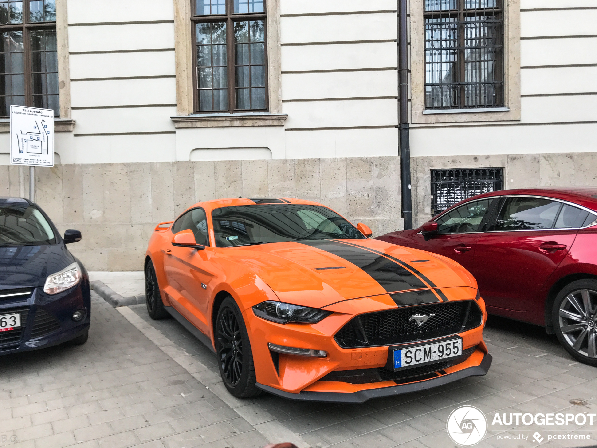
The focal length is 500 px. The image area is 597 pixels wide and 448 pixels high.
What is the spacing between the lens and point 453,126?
373 inches

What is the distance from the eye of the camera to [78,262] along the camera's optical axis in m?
4.93

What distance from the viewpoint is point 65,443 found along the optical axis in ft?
9.91

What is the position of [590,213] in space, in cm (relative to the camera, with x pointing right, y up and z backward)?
(249, 9, -426)

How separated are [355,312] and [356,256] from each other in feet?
2.75

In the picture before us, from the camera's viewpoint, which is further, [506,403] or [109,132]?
[109,132]

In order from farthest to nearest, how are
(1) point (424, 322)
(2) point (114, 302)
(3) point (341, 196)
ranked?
(3) point (341, 196) > (2) point (114, 302) > (1) point (424, 322)

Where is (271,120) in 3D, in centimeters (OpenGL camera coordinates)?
(-51, 197, -948)

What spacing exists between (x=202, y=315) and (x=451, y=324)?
2028mm

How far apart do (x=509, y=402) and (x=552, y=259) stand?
151 centimetres

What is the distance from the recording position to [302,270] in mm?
3453

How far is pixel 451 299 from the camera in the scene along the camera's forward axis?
3.36 meters

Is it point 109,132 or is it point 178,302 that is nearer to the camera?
point 178,302

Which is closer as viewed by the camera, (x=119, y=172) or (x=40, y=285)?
(x=40, y=285)

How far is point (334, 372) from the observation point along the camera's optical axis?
10.0 feet

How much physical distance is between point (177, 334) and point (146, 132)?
5392mm

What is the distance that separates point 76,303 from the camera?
451 cm

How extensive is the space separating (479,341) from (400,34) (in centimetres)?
745

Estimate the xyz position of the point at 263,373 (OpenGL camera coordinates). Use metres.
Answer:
(-0.23, -0.97, -3.22)

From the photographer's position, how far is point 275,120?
9.48m

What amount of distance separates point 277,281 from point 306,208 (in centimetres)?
182

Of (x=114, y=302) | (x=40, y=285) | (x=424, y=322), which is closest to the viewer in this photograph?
(x=424, y=322)

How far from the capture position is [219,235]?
4.46m
